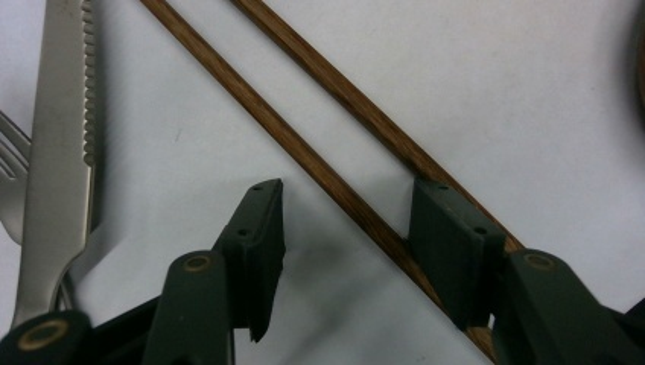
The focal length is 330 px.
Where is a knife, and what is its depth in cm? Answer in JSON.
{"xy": [61, 158], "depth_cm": 9.7}
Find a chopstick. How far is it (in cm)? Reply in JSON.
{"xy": [339, 190], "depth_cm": 10.7}
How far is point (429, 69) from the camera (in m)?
0.104
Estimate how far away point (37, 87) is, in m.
0.095
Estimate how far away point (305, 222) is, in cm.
10.8
